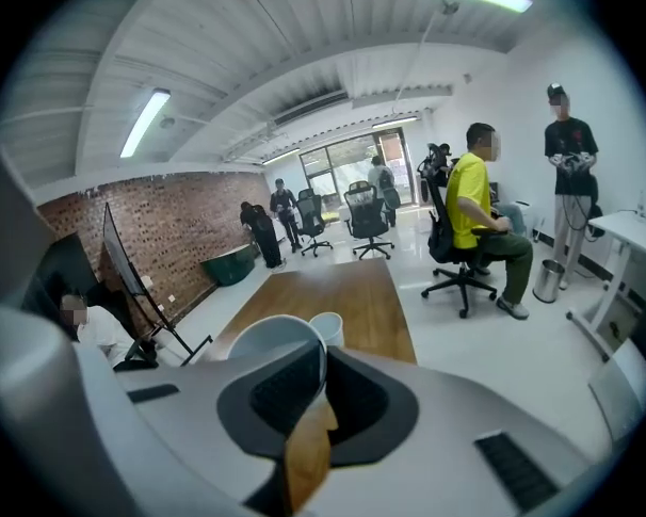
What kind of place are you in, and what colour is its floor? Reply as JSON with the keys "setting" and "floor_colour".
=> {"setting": "indoor room", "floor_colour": "white"}
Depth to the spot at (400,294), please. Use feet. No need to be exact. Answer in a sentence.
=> The depth is 5 feet.
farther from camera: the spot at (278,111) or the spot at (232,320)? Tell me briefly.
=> The spot at (278,111), I'd say.
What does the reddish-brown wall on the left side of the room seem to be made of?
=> Brick
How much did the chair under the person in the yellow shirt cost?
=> Can't tell from the photo
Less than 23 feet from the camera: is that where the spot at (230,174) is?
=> Yep.
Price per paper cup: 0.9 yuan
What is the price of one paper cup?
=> 0.9 yuan
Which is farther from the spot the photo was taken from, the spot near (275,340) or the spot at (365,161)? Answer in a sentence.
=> The spot at (365,161), it's more distant.
